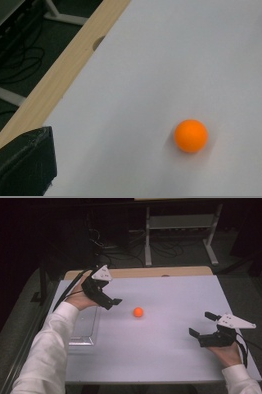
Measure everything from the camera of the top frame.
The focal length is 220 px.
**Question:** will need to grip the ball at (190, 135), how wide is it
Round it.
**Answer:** roughly 4 cm

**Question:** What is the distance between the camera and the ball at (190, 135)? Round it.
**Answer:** Maybe 25 cm.

